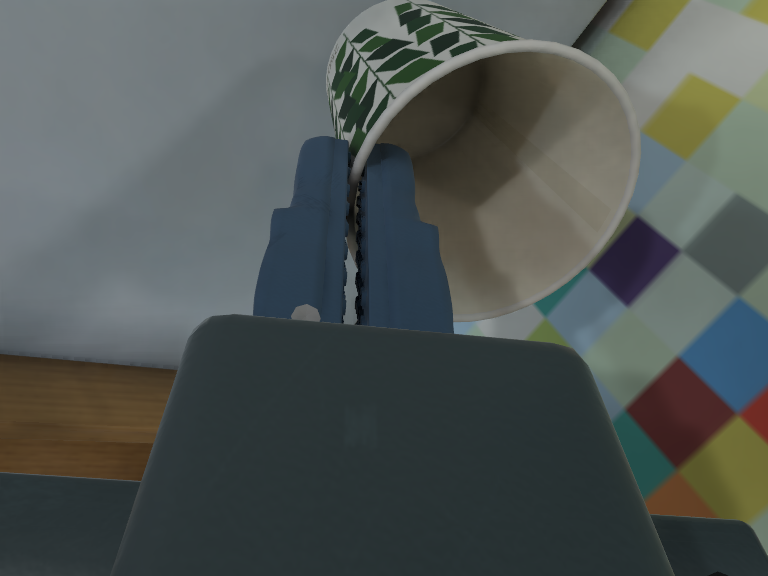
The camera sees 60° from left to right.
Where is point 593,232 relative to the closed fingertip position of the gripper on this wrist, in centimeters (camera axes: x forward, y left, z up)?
(1.6, -6.5, -1.4)

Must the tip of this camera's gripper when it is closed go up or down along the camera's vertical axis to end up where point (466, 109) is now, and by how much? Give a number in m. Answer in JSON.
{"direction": "up", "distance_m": 0.034}

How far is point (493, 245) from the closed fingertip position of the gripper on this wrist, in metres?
0.057

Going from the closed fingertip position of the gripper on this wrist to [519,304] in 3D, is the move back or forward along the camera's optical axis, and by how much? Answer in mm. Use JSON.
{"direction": "forward", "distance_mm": 20}

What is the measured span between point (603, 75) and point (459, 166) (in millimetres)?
84

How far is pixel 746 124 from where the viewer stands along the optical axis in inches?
10.17

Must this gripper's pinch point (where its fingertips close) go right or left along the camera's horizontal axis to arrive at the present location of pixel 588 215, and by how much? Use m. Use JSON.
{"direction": "right", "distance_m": 0.064}

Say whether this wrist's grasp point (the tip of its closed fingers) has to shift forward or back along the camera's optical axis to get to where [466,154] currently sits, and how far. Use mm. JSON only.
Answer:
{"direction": "forward", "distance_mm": 66}

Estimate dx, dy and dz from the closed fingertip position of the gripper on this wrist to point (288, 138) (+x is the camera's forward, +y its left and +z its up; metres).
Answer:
(0.134, 0.035, 0.038)

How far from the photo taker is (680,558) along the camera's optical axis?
0.064 m

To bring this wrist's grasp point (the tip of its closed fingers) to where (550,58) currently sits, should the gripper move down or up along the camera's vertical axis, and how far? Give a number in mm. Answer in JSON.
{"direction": "up", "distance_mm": 30}

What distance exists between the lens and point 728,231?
0.250 metres

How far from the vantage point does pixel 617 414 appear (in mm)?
260

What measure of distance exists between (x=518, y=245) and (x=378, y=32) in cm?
7.3

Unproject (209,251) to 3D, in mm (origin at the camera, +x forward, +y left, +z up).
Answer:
(320, 84, 18)

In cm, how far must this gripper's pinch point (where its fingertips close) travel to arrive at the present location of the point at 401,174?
2.2

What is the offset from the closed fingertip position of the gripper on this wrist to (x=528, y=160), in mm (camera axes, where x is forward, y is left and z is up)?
(42, -53, 11)

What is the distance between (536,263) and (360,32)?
0.086 metres

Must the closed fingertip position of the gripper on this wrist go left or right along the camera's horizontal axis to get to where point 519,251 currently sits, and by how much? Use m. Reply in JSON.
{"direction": "right", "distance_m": 0.048}

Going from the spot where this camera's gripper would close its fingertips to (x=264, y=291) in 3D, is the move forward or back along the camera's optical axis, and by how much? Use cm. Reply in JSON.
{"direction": "back", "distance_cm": 6.0}
